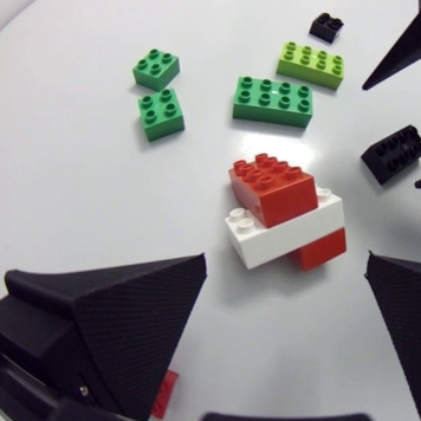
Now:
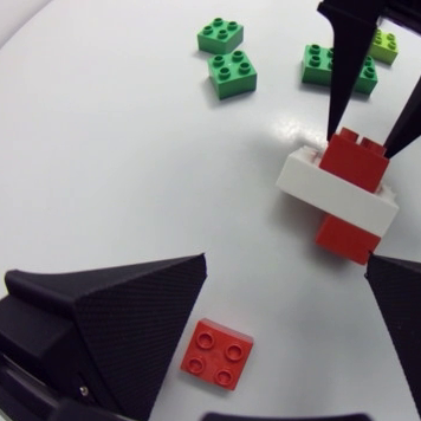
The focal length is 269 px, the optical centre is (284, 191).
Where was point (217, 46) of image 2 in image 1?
[150, 82]
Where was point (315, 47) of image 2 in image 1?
[247, 80]
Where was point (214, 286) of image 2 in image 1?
hidden
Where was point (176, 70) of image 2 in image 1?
[113, 108]
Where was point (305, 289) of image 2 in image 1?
[226, 334]
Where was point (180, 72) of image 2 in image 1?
[116, 110]
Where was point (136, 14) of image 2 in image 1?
[85, 40]
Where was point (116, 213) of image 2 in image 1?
[60, 257]
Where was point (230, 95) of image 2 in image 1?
[159, 136]
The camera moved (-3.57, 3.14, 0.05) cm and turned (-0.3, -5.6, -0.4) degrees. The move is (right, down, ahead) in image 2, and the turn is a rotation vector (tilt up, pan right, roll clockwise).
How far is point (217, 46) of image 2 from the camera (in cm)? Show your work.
Same point in image 1: (150, 82)
Lens distortion: too large to triangulate
Depth by eye ≈ 20.8 cm
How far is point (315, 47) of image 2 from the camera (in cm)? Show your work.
Same point in image 1: (247, 80)
Lens distortion: too large to triangulate
Depth by eye ≈ 20.9 cm
